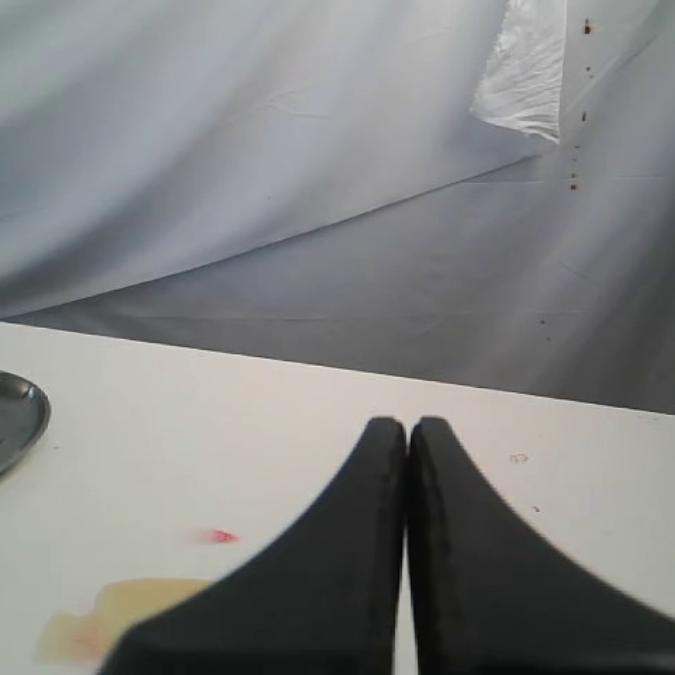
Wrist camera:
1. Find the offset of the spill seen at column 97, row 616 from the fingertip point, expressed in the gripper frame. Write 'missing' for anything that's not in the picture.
left 14.9 centimeters / down 19.2 centimeters / forward 17.5 centimeters
